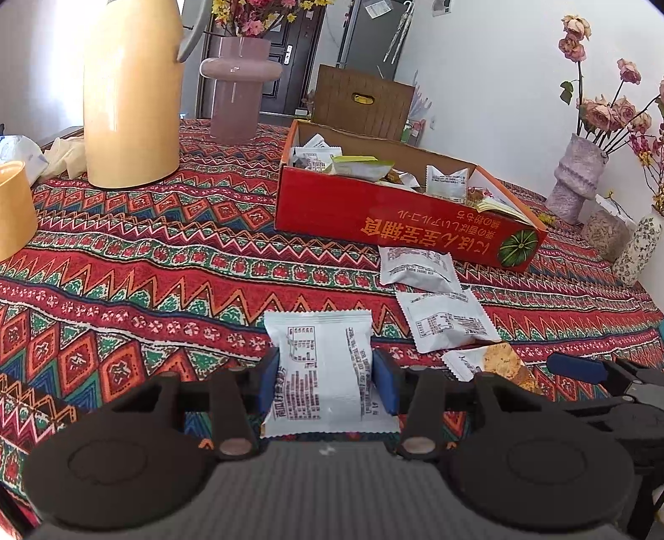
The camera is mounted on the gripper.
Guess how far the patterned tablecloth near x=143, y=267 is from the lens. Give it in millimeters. Roughly 222 mm from the viewpoint.
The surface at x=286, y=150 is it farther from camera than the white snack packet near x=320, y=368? Yes.
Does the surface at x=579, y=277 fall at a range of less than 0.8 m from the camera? Yes.
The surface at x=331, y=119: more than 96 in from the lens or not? No.
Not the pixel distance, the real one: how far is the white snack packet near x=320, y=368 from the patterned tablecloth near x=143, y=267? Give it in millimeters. Roughly 178 mm.
